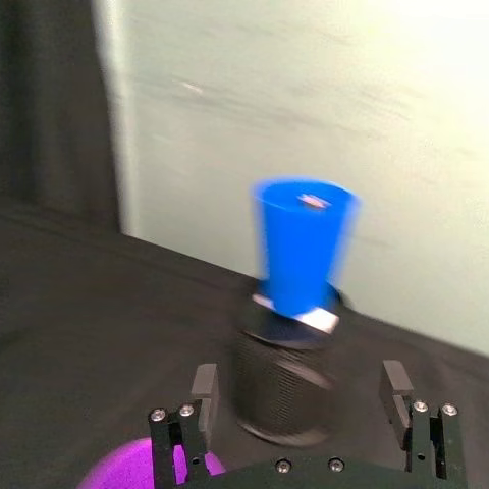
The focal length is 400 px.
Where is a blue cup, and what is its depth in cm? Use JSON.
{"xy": [307, 214], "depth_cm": 22.7}
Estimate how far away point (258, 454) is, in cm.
28.7
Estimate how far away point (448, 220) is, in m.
0.655
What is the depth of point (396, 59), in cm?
60.0
